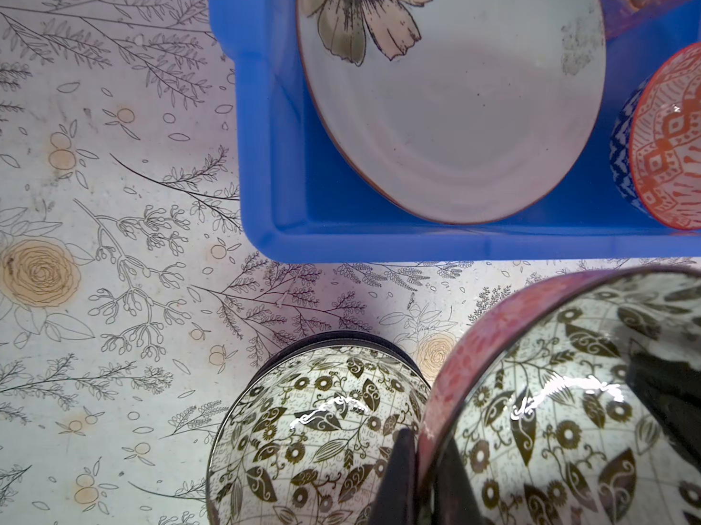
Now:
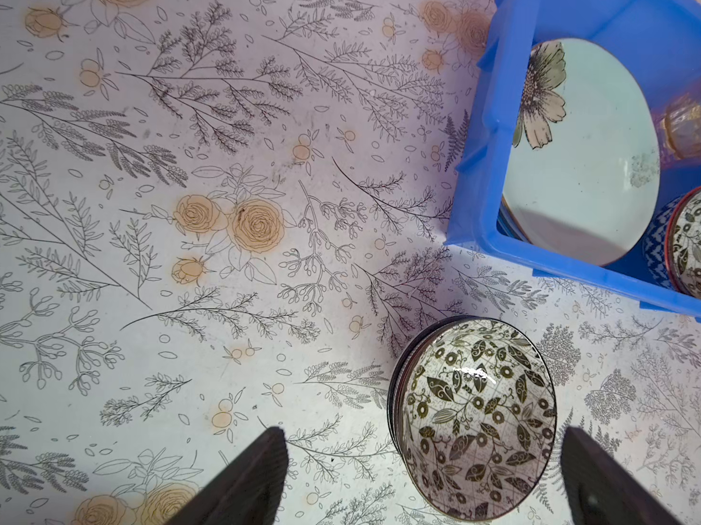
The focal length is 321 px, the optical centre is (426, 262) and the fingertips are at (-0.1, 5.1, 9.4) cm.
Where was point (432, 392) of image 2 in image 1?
[309, 427]
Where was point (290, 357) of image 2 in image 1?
[145, 413]
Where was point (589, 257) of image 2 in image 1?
[487, 210]
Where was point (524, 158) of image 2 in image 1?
[379, 78]
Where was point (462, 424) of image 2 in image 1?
[357, 453]
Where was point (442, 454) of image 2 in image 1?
[328, 498]
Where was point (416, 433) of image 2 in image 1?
[284, 486]
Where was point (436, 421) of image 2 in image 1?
[319, 459]
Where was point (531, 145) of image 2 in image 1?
[386, 56]
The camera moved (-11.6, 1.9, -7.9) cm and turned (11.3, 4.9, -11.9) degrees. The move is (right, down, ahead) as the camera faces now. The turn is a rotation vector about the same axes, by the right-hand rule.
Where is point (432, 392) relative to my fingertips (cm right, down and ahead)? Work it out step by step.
Same point in image 1: (309, 427)
Lens distortion: small
Without the rotation = (309, 427) rotated by (-11.3, -4.9, 11.9) degrees = (214, 489)
Disparity in x = 214 − 432 = -218 px
Pixels from centre = 214 − 426 = -212 px
Depth = (focal length × move right − pixels from centre × move ahead) ÷ disparity = (321 × (-11.6) − (-212) × (-7.9)) ÷ (-218) = (-3723.6 − 1674.8) ÷ (-218) = -5398.4 ÷ (-218) = 24.8 cm
Right of the camera ≈ 0.5 cm
Down from the camera ≈ 9.3 cm
From the fingertips = (right, down, depth) − fingertips = (0.5, 9.3, 24.8) − (-0.1, 5.1, 9.4) = (0.6, 4.2, 15.4) cm
Between the fingers? no
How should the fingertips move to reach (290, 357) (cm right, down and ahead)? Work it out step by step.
Same point in image 1: (145, 413)
Lens distortion: small
Without the rotation = (145, 413) rotated by (-11.3, -4.9, 11.9) degrees = (18, 437)
Disparity in x = 18 − 290 = -272 px
Pixels from centre = 18 − 426 = -408 px
Depth = (focal length × move right − pixels from centre × move ahead) ÷ disparity = (321 × (-11.6) − (-408) × (-7.9)) ÷ (-272) = (-3723.6 − 3223.2) ÷ (-272) = -6946.8 ÷ (-272) = 25.5 cm
Right of the camera ≈ -10.7 cm
Down from the camera ≈ 7.0 cm
From the fingertips = (right, down, depth) − fingertips = (-10.7, 7.0, 25.5) − (-0.1, 5.1, 9.4) = (-10.6, 1.9, 16.1) cm
Between the fingers? no
